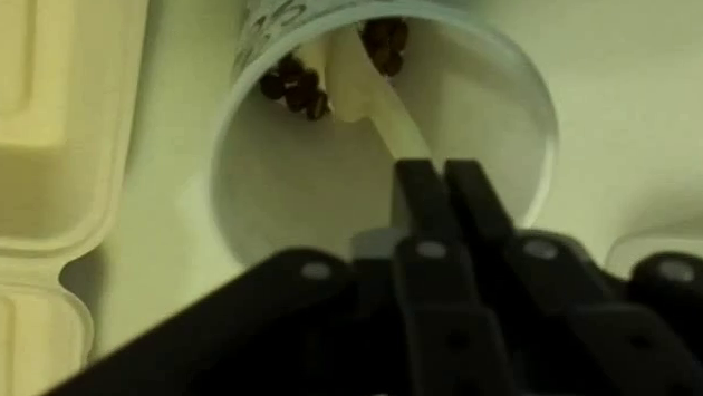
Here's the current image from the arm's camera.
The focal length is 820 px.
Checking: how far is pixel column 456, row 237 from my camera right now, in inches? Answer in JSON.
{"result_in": 5.4}
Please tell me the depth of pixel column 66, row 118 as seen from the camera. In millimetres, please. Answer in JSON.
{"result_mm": 292}
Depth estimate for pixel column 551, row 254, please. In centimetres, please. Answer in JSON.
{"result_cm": 13.1}
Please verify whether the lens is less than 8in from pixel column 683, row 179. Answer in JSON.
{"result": false}
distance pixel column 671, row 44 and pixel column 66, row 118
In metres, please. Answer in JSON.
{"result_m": 0.231}
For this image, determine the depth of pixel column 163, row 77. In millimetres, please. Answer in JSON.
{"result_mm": 294}
